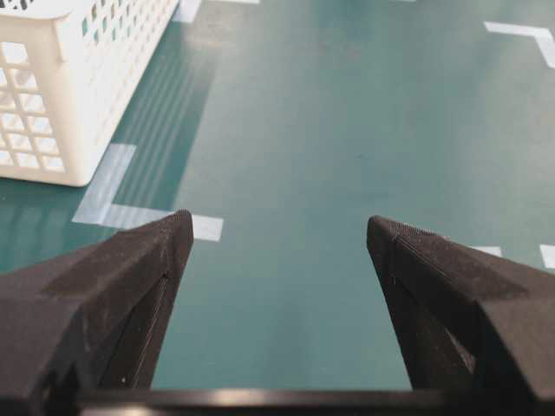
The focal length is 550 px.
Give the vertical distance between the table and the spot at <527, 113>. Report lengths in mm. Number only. 0
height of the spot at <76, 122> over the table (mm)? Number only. 55
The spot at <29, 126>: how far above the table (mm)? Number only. 53
